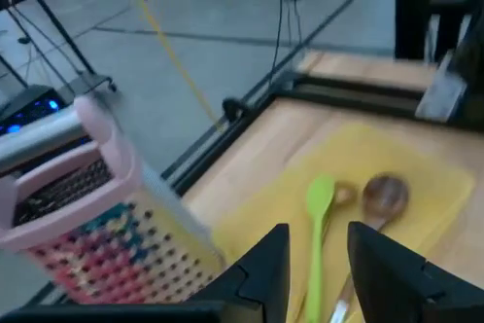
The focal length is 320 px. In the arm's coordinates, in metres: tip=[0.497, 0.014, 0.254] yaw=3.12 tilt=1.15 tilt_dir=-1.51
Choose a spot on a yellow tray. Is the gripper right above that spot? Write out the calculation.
Yellow tray: at (439, 190)
Where the gripper would land: below the image
Offset right in the image ~ 0.151 m
Offset up in the image ~ 0.219 m
Image right, in the arm's axes = (cos(yaw), sin(yaw)) = (cos(3.12), sin(3.12)) = (-1.000, 0.022)
Image up, in the arm's axes = (-sin(yaw), cos(yaw)) = (-0.022, -1.000)
Move = offset right * image right + offset up * image up = 0.151 * (-1.000, 0.022) + 0.219 * (-0.022, -1.000) = (-0.156, -0.216) m
New position = tip + move = (0.497, 0.014) + (-0.156, -0.216) = (0.341, -0.202) m
Length of the move = sqrt((-0.156)**2 + (-0.216)**2) = 0.266 m
Lined up (within 0.02 m)? 0.266 >= 0.02, so no
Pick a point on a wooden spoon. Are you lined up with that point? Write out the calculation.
Wooden spoon: at (383, 195)
Where the gripper would land: below the image
Offset right in the image ~ 0.076 m
Offset up in the image ~ 0.208 m
Image right, in the arm's axes = (cos(yaw), sin(yaw)) = (cos(3.12), sin(3.12)) = (-1.000, 0.022)
Image up, in the arm's axes = (-sin(yaw), cos(yaw)) = (-0.022, -1.000)
Move = offset right * image right + offset up * image up = 0.076 * (-1.000, 0.022) + 0.208 * (-0.022, -1.000) = (-0.081, -0.206) m
New position = tip + move = (0.497, 0.014) + (-0.081, -0.206) = (0.416, -0.192) m
Length of the move = sqrt((-0.081)**2 + (-0.206)**2) = 0.221 m
Lined up (within 0.02 m)? 0.221 >= 0.02, so no
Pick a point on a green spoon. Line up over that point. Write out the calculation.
Green spoon: at (315, 238)
Where the gripper would land: below the image
Offset right in the image ~ -0.017 m
Offset up in the image ~ 0.167 m
Image right, in the arm's axes = (cos(yaw), sin(yaw)) = (cos(3.12), sin(3.12)) = (-1.000, 0.022)
Image up, in the arm's axes = (-sin(yaw), cos(yaw)) = (-0.022, -1.000)
Move = offset right * image right + offset up * image up = -0.017 * (-1.000, 0.022) + 0.167 * (-0.022, -1.000) = (0.013, -0.167) m
New position = tip + move = (0.497, 0.014) + (0.013, -0.167) = (0.510, -0.153) m
Length of the move = sqrt(0.013**2 + (-0.167)**2) = 0.168 m
Lined up before moving (within 0.02 m)? 0.168 >= 0.02, so no
